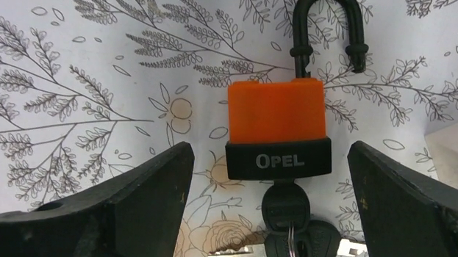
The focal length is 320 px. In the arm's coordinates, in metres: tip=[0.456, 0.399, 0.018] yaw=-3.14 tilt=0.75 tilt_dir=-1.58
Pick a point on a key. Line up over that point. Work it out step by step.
Key: at (285, 206)
Spot straight below the gripper: (270, 148)
Error right in the picture ≈ 0.007 m
Error up in the picture ≈ -0.026 m
Picture right, in the arm's axes = (cos(yaw), sin(yaw)) = (cos(-3.14), sin(-3.14)) = (-1.000, -0.002)
Picture up, in the arm's axes = (-sin(yaw), cos(yaw)) = (0.002, -1.000)
Move = error right × picture right + error up × picture up = 0.007 × (-1.000, -0.002) + (-0.026) × (0.002, -1.000) = (-0.007, 0.026) m
New position = tip + move = (0.456, 0.399) + (-0.007, 0.026) = (0.449, 0.425) m
Length of the move = √((-0.007)² + 0.026²) = 0.027 m
Lined up before the move (within 0.02 m)? 0.027 ≥ 0.02, so no
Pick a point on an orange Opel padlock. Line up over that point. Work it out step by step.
Orange Opel padlock: at (278, 147)
Spot straight below the gripper: (270, 148)
Error right in the picture ≈ 0.004 m
Error up in the picture ≈ 0.004 m
Picture right, in the arm's axes = (cos(yaw), sin(yaw)) = (cos(-3.14), sin(-3.14)) = (-1.000, -0.002)
Picture up, in the arm's axes = (-sin(yaw), cos(yaw)) = (0.002, -1.000)
Move = error right × picture right + error up × picture up = 0.004 × (-1.000, -0.002) + 0.004 × (0.002, -1.000) = (-0.004, -0.004) m
New position = tip + move = (0.456, 0.399) + (-0.004, -0.004) = (0.452, 0.395) m
Length of the move = √((-0.004)² + (-0.004)²) = 0.006 m
Lined up before the move (within 0.02 m)? 0.006 < 0.02, so yes
